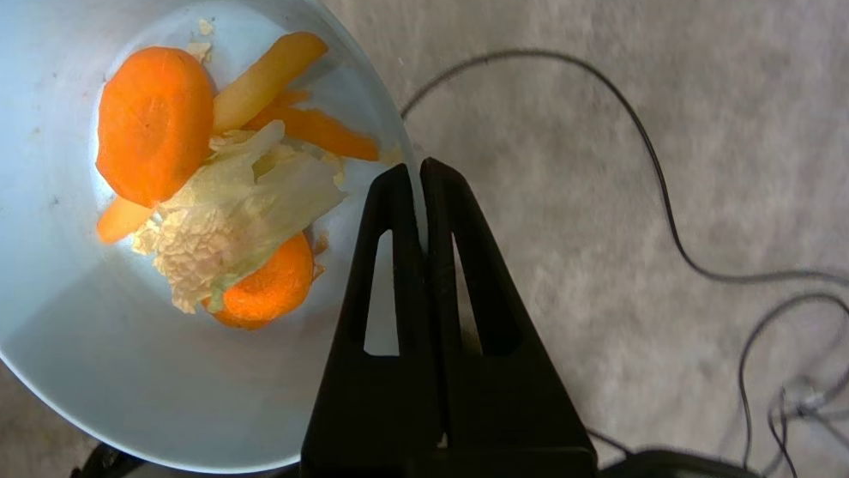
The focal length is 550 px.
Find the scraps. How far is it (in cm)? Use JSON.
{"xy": [208, 176], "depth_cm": 13.8}
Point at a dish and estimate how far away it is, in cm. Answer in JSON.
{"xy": [19, 176], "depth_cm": 14.2}
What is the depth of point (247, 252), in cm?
13.7
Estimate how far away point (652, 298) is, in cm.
81.8
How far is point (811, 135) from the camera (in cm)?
73.0
